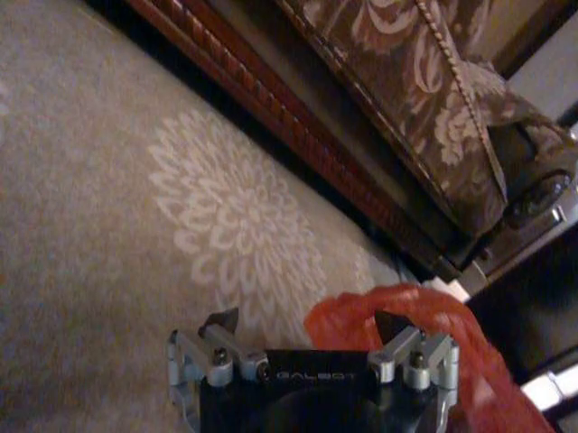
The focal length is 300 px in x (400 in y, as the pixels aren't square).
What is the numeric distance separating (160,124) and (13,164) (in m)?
0.245

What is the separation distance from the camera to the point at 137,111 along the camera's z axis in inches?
20.02

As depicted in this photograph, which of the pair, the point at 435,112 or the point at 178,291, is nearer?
the point at 178,291

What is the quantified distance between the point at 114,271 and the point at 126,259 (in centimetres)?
2.2

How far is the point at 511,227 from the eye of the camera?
1248mm

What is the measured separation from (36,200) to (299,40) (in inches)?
19.18

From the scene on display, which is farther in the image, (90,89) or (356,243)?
(356,243)

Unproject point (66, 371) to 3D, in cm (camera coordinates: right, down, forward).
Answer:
(-20.7, 10.4, 26.6)

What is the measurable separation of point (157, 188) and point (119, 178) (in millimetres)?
57

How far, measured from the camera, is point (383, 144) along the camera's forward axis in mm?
838

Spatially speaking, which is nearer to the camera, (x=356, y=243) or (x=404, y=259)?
(x=356, y=243)

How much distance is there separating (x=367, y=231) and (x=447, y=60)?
0.617 m

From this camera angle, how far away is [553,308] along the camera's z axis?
0.612m

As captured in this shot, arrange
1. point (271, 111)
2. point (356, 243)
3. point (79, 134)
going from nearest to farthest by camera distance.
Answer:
point (79, 134), point (271, 111), point (356, 243)

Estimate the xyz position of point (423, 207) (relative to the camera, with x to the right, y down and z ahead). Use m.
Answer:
(0.469, -0.034, 1.066)

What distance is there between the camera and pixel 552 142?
111.9 centimetres

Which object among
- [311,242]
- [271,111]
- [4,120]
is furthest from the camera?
[311,242]

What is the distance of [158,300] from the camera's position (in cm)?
37.0

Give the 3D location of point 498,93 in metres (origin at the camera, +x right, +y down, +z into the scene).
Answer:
(0.853, -0.396, 1.221)

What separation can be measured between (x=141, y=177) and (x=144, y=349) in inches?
8.12

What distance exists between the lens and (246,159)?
725 mm

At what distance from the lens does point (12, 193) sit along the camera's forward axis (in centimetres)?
30.0

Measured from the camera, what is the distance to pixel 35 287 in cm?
27.7
